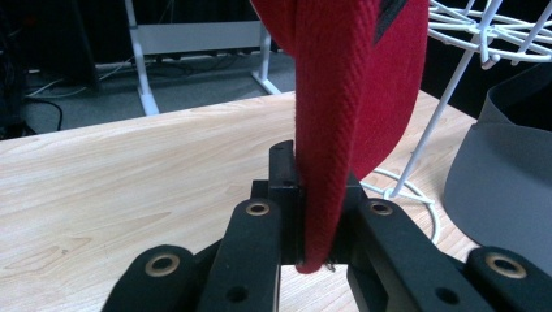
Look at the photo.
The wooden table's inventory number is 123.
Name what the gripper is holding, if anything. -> A piece of red fabric.
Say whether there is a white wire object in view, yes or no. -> Yes, there is.
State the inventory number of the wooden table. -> The wooden table's inventory number is 123.
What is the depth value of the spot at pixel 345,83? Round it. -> About 6 cm
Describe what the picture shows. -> A black gripper holds a red fabric item above a light wooden table, with a white wire rack and a grey item on the right.
